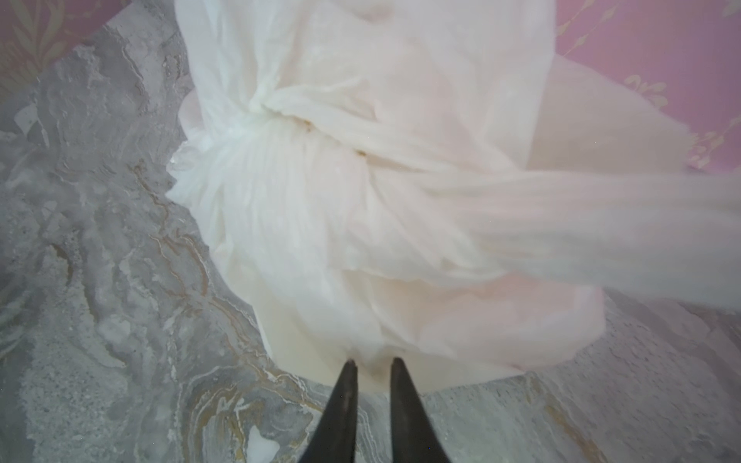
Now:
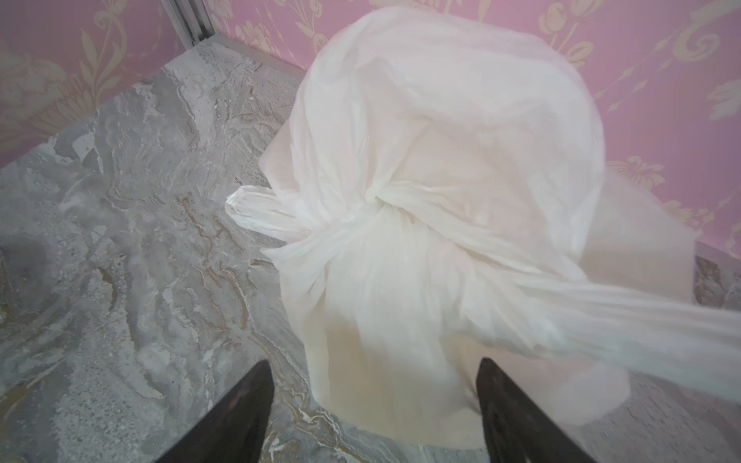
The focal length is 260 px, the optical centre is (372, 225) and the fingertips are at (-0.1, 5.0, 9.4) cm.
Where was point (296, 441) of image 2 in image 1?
[261, 400]
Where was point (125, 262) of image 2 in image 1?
[78, 236]
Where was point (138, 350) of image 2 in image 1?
[98, 322]
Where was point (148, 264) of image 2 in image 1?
[102, 237]
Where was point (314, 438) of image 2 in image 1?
[280, 396]
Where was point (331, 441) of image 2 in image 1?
[297, 397]
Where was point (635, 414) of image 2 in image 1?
[618, 353]
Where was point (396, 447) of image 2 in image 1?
[364, 399]
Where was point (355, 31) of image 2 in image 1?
out of view
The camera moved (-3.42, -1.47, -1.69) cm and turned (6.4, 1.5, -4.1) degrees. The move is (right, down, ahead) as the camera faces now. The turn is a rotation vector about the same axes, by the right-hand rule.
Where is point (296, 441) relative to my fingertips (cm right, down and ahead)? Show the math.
Match in image 1: (261, 400)
Lens distortion: small
With the camera's turn undone = (261, 400) rotated by (-6.4, -1.5, 4.1) degrees = (228, 439)
Parallax in x = 228 - 296 = -68 px
Pixels from centre = 228 - 372 = -144 px
Depth = (focal length · move right - pixels from centre · move ahead) / parallax = (260 · (-3.42) - (-144) · (-1.69)) / (-68) = (-889.2 - 243.36) / (-68) = -1132.56 / (-68) = 16.7 cm
Right of the camera ≈ -4.9 cm
Down from the camera ≈ 13.1 cm
Offset = (right, down, depth) - fingertips = (-4.9, 13.1, 16.7) - (-0.1, 5.0, 9.4) = (-4.8, 8.1, 7.3) cm
Would the fingertips close on that exact spot? no
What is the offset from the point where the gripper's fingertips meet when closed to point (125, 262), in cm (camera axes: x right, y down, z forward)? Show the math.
Match in image 1: (78, 236)
Lens distortion: small
With the camera's turn undone = (78, 236) rotated by (-6.4, -1.5, 4.1) degrees = (59, 244)
Parallax in x = 59 - 125 = -66 px
Pixels from centre = 59 - 372 = -313 px
Depth = (focal length · move right - pixels from centre · move ahead) / parallax = (260 · (-3.42) - (-313) · (-1.69)) / (-66) = (-889.2 - 528.97) / (-66) = -1418.17 / (-66) = 21.5 cm
Right of the camera ≈ -20.5 cm
Down from the camera ≈ 2.9 cm
Offset = (right, down, depth) - fingertips = (-20.5, 2.9, 21.5) - (-0.1, 5.0, 9.4) = (-20.4, -2.1, 12.1) cm
Would the fingertips close on that exact spot? no
